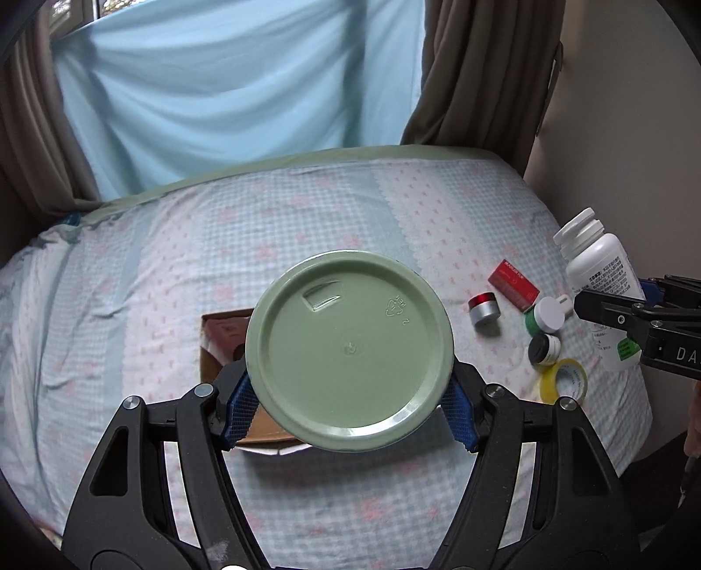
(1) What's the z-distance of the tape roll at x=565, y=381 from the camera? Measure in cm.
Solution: 36.0 cm
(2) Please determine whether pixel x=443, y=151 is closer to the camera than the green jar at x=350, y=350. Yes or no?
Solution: no
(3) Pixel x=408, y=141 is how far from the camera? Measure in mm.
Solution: 842 mm
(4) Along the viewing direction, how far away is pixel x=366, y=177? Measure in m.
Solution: 0.654 m
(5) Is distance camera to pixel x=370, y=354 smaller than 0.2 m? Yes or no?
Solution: yes
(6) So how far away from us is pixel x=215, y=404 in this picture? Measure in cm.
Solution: 7.2 cm
